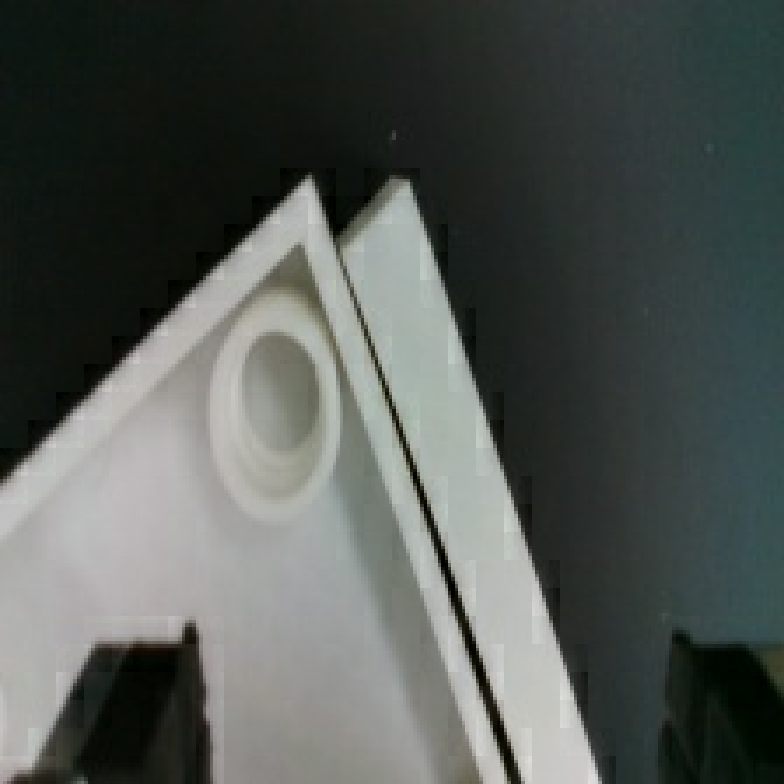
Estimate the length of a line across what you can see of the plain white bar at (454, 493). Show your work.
Actual span ~ 2.3 cm
Endpoints: (427, 503), (506, 477)
Apparent span = sqrt((506 - 427)**2 + (503 - 477)**2) = 83 px
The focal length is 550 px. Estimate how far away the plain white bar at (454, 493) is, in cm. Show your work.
Distance from the camera = focal length * actual span / apparent span = 550 * 2.3 / 83 = 15.2 cm
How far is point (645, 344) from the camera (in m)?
0.187
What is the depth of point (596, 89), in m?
0.174
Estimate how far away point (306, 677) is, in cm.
18.0
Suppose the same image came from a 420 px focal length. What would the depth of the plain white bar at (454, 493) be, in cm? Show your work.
Distance from the camera = focal length * actual span / apparent span = 420 * 2.3 / 83 = 11.6 cm
